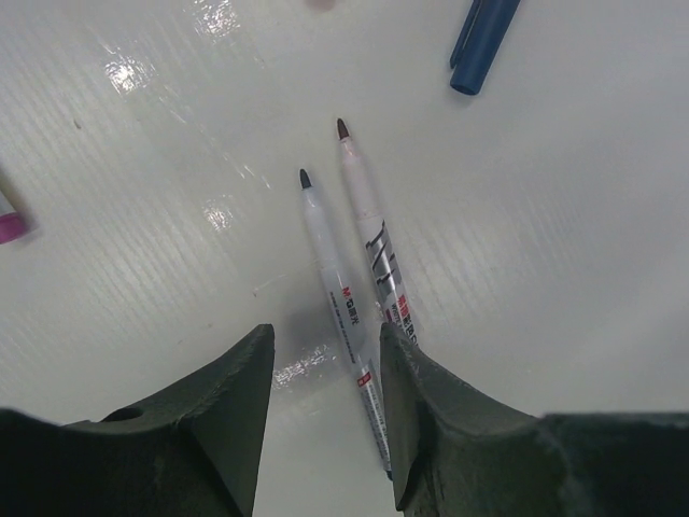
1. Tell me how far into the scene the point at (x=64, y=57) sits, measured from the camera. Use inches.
5.3in
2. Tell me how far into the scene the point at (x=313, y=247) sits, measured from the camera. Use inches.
6.2in
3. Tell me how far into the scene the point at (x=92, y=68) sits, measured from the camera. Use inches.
5.4in
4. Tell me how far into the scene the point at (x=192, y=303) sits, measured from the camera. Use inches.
6.2in
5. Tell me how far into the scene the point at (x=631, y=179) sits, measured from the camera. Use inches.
6.6in
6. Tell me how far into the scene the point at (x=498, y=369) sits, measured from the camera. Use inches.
7.1in
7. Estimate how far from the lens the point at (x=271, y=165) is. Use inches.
5.9in
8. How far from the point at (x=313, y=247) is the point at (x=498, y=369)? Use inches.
3.8in
